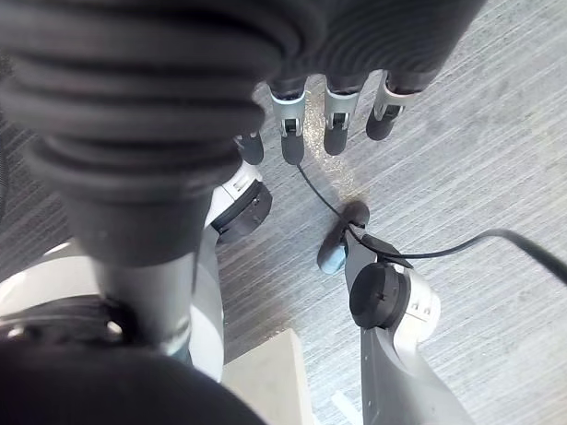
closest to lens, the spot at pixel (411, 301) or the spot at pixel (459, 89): spot at pixel (411, 301)
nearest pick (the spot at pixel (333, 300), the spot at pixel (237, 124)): spot at pixel (237, 124)
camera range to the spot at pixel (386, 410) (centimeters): 29
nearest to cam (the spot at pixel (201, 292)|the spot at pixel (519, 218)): spot at pixel (201, 292)
